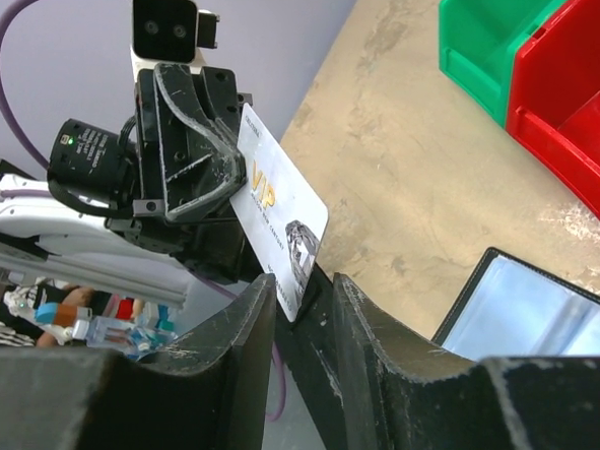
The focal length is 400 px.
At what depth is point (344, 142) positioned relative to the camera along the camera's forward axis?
0.545 meters

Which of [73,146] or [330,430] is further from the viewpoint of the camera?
[330,430]

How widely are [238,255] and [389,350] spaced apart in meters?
0.405

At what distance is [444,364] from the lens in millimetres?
68

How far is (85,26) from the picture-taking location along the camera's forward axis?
1.933 ft

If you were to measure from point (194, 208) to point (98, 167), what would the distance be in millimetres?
130

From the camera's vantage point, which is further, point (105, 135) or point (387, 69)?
point (387, 69)

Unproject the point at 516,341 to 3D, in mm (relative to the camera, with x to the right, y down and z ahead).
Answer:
(150, 81, 271)

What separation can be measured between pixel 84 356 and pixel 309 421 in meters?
0.426

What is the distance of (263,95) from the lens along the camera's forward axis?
72.9cm

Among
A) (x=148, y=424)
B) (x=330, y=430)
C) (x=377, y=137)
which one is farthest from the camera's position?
(x=377, y=137)

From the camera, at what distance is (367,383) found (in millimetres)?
69

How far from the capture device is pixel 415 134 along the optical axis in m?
0.436

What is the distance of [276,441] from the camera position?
442mm

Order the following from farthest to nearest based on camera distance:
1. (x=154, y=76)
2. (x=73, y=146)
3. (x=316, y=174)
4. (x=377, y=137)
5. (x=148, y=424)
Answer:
(x=316, y=174) > (x=377, y=137) > (x=73, y=146) > (x=154, y=76) > (x=148, y=424)

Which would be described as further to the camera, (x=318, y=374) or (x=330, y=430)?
(x=318, y=374)

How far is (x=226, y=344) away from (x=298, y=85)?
0.719 meters

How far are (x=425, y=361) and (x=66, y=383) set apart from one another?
57 millimetres

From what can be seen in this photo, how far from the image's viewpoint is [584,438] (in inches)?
1.13

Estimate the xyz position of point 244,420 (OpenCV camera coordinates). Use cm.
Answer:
(-1.1, 4.0, 8.0)

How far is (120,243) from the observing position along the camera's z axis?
0.468 metres

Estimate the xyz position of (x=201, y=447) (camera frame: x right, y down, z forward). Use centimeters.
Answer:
(-1.5, 3.3, 5.9)

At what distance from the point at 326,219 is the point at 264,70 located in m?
0.653
